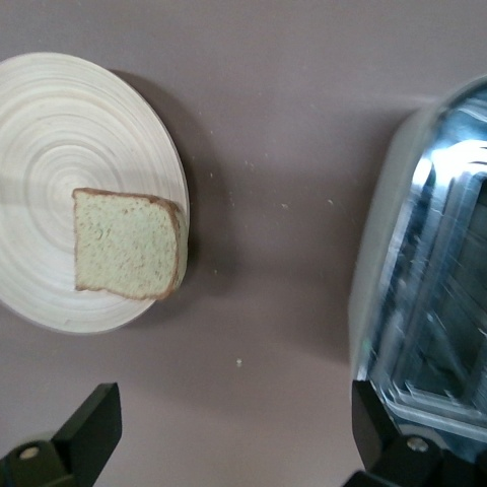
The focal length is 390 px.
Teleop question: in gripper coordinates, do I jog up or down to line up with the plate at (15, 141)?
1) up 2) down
1) up
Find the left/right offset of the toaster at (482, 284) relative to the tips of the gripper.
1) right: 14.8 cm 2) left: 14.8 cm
1) right: 14.8 cm
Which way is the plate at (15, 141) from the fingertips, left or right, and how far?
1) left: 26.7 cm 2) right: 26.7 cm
1) left: 26.7 cm
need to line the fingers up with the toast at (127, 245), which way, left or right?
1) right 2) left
2) left
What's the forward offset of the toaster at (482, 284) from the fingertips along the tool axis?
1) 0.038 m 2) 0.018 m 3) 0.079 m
3) 0.079 m
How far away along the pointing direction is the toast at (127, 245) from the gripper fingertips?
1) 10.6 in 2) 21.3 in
1) 10.6 in
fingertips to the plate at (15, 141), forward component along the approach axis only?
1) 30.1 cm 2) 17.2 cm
1) 30.1 cm
